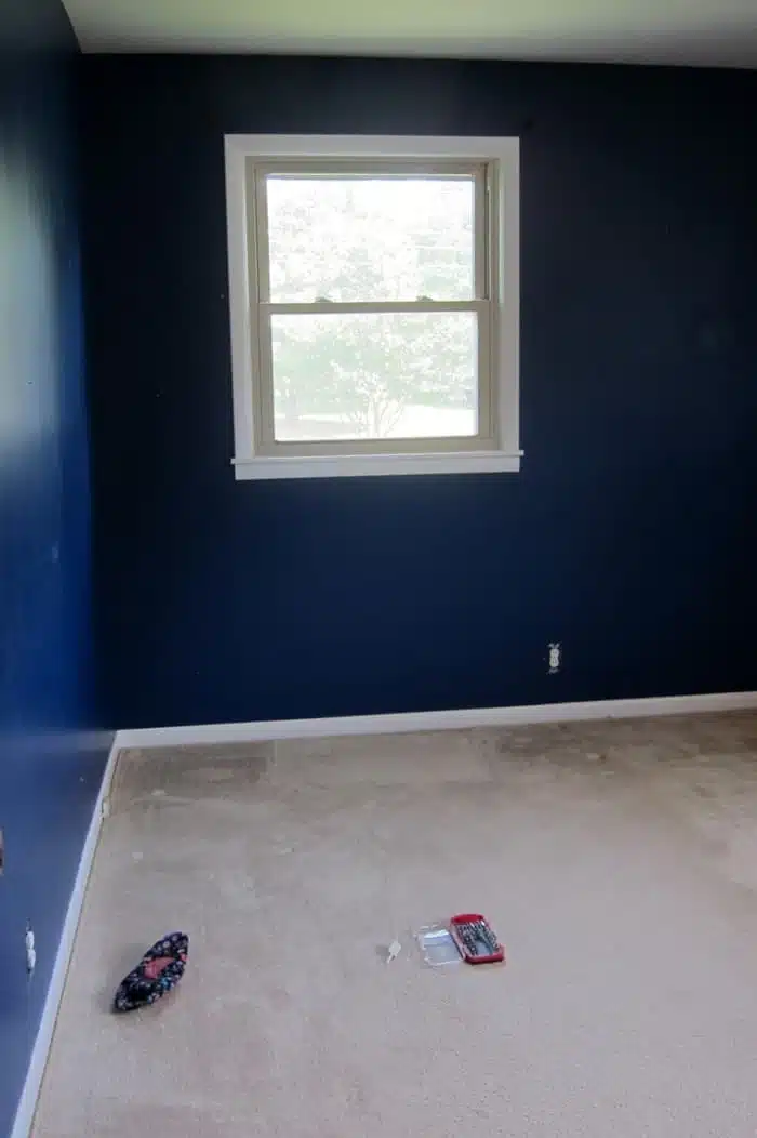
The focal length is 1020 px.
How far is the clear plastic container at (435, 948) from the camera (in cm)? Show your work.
Edges: (433, 925), (448, 966)
Physical size across the view ≈ 10.8 cm
Size in the image = √((448 - 433)² + (966 - 925)²) = 44 px
Distance = focal length × physical size / size in the image = 1020 × 10.8 / 44 = 250.4 cm
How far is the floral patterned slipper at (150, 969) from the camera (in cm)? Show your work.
Edges: (187, 934), (118, 1013)
Physical size across the view ≈ 24.1 cm
Size in the image = √((187 - 118)² + (1013 - 934)²) = 105 px
Distance = focal length × physical size / size in the image = 1020 × 24.1 / 105 = 234.1 cm
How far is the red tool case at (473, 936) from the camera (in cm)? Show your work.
Edges: (450, 918), (504, 960)
Physical size across the view ≈ 16.8 cm
Size in the image = √((504 - 450)² + (960 - 918)²) = 68 px
Distance = focal length × physical size / size in the image = 1020 × 16.8 / 68 = 252.0 cm
